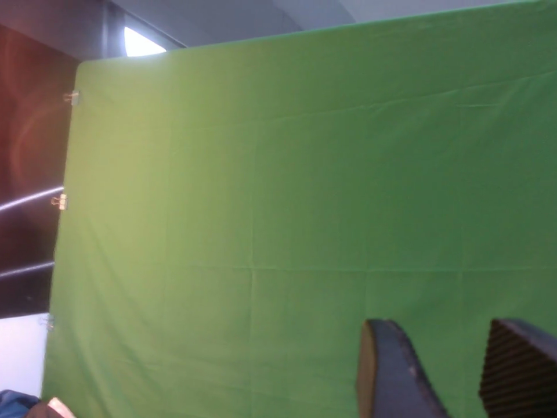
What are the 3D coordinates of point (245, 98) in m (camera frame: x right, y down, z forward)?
(-0.063, -0.206, 0.989)

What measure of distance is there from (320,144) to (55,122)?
683 mm

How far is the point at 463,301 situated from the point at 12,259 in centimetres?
93.5

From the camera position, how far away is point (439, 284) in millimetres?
765

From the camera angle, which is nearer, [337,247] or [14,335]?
[337,247]

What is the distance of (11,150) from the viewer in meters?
1.142

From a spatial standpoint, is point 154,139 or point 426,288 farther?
point 154,139

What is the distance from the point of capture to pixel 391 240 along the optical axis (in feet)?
2.663

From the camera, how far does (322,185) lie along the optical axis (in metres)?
0.884

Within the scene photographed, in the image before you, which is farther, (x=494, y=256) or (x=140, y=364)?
(x=140, y=364)

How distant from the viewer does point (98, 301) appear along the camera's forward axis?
1.103m

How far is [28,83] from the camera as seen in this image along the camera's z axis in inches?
46.02

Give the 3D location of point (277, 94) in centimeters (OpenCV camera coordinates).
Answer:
(-0.2, -20.6, 95.4)

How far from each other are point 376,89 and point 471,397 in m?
0.481

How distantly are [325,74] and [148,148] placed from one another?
410mm

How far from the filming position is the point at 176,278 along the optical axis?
100.5 centimetres

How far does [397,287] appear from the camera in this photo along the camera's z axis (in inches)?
31.24

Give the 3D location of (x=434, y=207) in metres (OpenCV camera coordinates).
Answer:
(0.229, -0.002, 0.789)

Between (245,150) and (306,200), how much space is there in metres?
0.162

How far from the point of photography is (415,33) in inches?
33.37

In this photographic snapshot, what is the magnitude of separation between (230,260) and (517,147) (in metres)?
0.497
